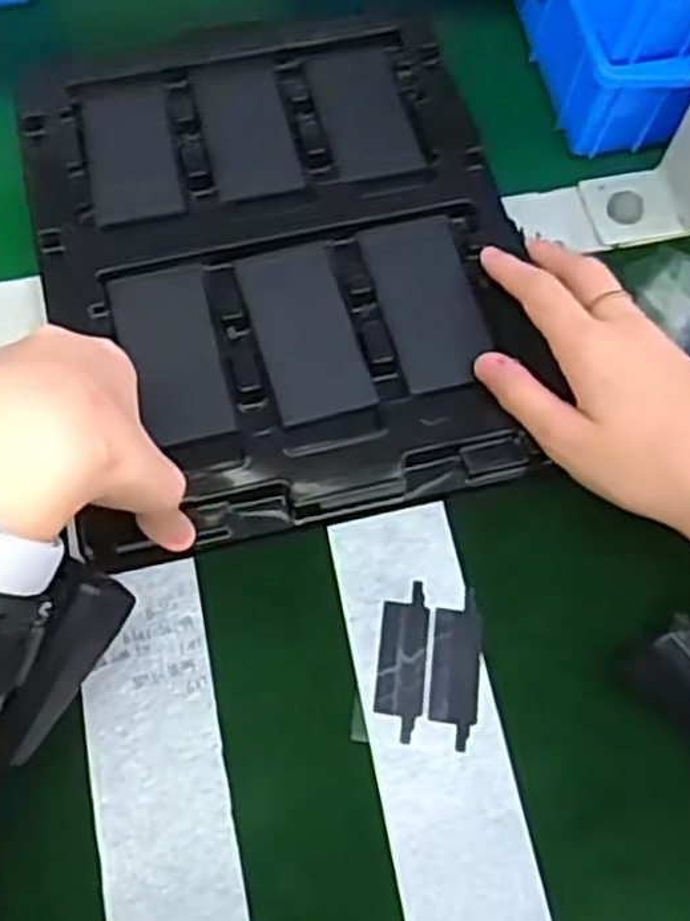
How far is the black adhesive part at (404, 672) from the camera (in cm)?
37.0
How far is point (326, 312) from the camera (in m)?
0.425
